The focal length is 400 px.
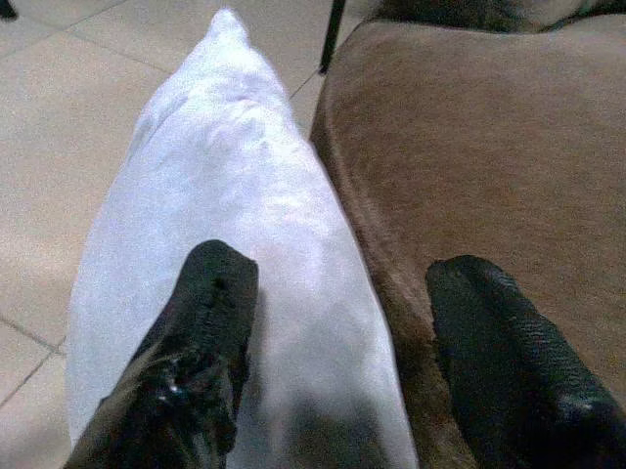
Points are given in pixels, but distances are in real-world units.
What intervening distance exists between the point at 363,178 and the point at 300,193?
0.163 ft

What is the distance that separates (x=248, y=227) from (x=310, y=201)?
0.030m

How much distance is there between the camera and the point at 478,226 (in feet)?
0.542

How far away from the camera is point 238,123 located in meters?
0.182

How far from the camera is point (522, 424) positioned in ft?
0.201

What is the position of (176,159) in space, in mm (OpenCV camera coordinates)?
(-62, -31, 176)

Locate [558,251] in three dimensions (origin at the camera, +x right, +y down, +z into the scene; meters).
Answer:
(0.094, 0.009, 0.153)

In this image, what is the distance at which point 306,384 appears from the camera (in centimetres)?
10.8

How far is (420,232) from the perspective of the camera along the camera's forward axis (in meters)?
0.171

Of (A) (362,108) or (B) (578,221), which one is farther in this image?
(A) (362,108)

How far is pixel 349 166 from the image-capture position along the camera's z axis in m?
0.209

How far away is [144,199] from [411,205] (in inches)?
4.68

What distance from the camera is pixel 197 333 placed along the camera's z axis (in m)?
0.066

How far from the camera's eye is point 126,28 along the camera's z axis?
35.81 inches

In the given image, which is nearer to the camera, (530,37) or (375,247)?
(375,247)

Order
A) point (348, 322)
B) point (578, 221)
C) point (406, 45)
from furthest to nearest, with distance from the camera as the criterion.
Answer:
point (406, 45)
point (578, 221)
point (348, 322)

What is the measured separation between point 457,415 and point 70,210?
65.7cm

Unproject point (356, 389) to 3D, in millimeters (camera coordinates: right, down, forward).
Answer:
(12, 46, 112)

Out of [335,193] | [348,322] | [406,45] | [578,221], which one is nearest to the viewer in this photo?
[348,322]

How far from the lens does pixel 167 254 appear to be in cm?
14.6

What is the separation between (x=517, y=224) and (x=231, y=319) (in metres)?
0.134

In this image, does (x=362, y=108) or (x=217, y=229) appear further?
(x=362, y=108)

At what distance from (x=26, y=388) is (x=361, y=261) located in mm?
506
